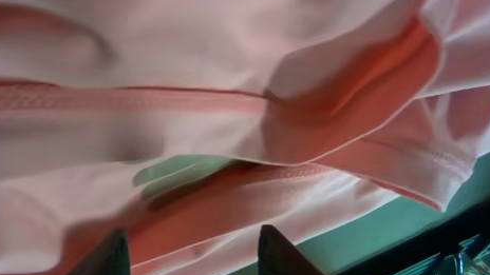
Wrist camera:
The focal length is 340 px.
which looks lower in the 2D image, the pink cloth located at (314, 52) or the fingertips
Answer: The fingertips.
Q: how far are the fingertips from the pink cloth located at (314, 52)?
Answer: 0.075 meters.
